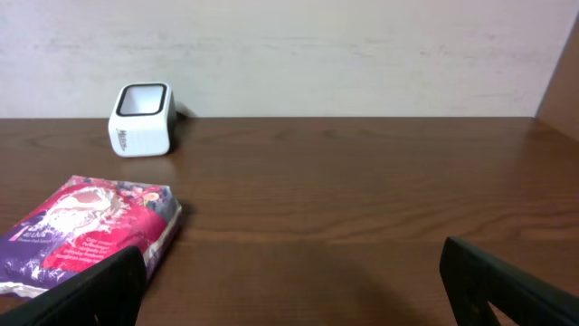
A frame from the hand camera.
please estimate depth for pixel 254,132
~55.1 cm

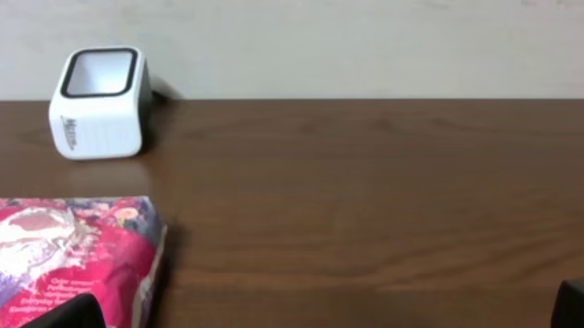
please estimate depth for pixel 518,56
~57.3 cm

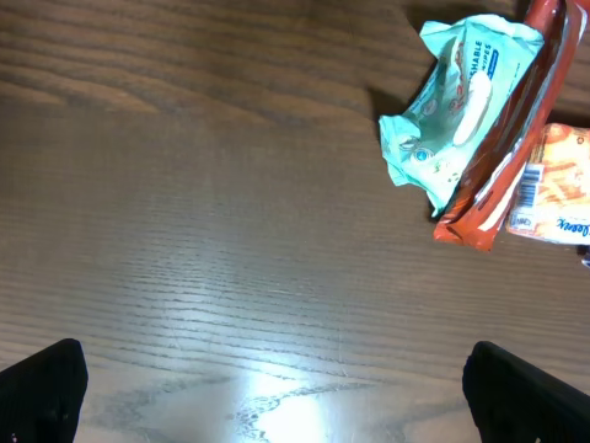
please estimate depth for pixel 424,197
~28.4 cm

